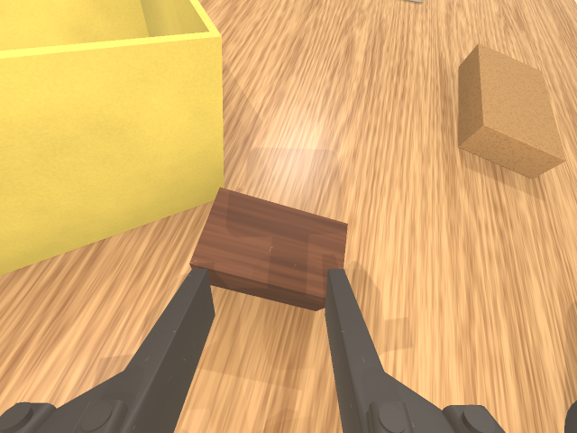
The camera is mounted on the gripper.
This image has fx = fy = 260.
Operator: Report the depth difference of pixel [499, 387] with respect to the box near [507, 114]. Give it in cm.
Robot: -7.0
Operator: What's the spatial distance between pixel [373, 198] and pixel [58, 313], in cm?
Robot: 17.4
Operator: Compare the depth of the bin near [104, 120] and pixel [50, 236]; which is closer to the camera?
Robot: bin near [104, 120]
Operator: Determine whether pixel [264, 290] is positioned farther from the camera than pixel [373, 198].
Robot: no
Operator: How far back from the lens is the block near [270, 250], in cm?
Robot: 10.7
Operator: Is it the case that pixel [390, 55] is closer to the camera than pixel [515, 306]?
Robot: no
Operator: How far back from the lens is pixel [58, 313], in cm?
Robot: 10.9
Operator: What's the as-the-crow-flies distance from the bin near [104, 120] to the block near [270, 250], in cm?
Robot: 7.0
